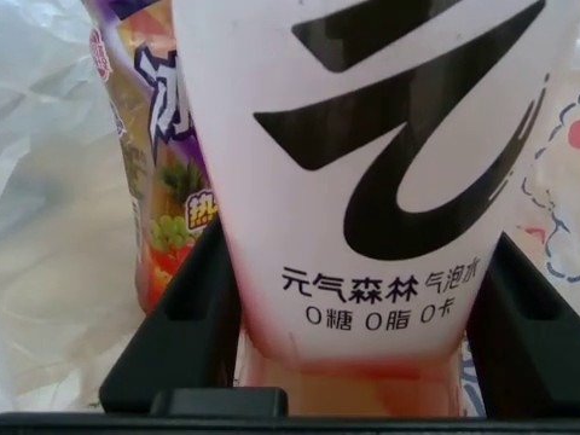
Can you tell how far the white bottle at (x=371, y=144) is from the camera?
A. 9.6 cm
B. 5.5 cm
B.
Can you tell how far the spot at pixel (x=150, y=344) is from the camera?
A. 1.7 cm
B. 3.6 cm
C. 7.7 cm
C.
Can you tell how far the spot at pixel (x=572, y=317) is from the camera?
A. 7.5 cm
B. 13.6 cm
A.
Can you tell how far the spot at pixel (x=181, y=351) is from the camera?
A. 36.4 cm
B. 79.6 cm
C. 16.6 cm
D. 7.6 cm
D.
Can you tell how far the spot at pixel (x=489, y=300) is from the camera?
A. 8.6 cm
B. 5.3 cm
A.
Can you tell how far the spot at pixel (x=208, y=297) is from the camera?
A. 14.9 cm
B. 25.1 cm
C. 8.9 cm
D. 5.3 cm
C.
